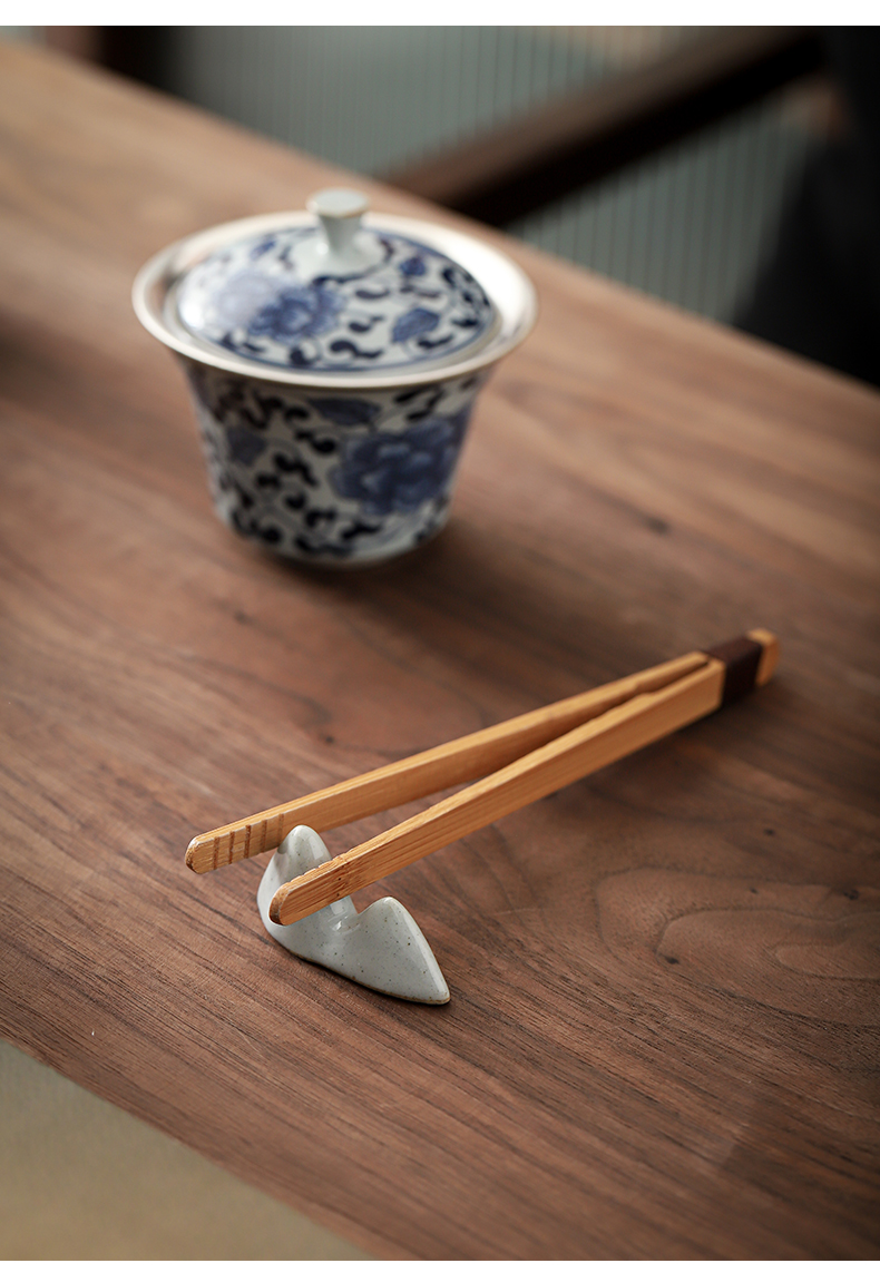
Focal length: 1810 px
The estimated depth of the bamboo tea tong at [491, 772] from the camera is 16.8 inches.
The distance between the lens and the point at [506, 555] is 20.2 inches.
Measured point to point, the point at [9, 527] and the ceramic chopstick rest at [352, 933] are 7.0 inches apart.
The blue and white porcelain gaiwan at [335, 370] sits 17.7 inches from the camera.
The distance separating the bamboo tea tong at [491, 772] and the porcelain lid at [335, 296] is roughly 5.0 inches.
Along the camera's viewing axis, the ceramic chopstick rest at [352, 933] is 15.1 inches out.
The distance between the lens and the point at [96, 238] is 25.1 inches.
